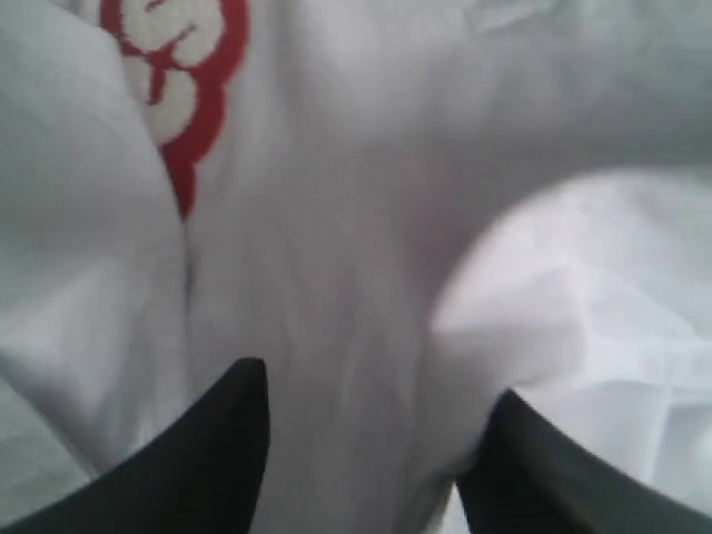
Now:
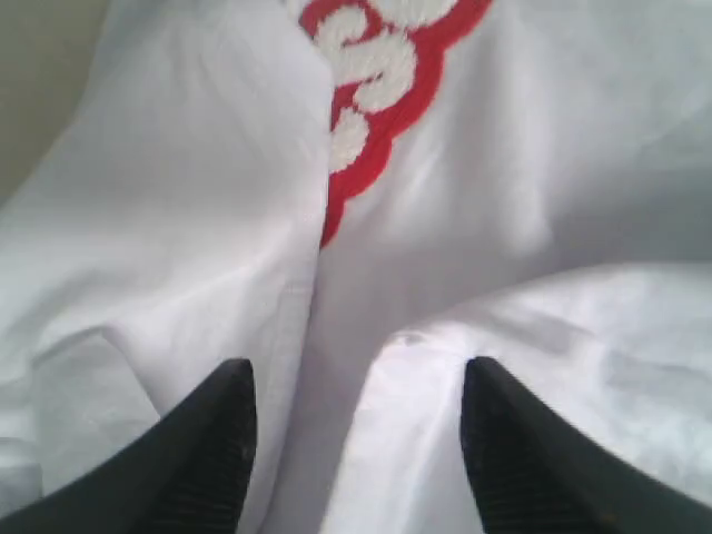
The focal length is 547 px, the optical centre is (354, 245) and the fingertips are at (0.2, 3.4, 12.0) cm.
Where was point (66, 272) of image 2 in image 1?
out of view
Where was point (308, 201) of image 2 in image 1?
[146, 185]
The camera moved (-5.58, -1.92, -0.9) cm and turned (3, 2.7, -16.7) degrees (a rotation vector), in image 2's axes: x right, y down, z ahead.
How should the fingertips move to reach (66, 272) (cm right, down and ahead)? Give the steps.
In image 1: out of view, so can't triangulate
Depth by eye ≈ 19.9 cm
Right of the camera = (x - centre x) * depth / focal length = (66 - 354) * 19.9 / 547 = -10.5 cm
Down from the camera = (y - centre y) * depth / focal length = (272 - 245) * 19.9 / 547 = 1.0 cm
From the fingertips = (right, down, depth) - fingertips = (-10.5, 1.0, 19.9) - (0.2, 3.4, 12.0) = (-10.7, -2.4, 7.9) cm
Would closing now pinch that exact spot? no
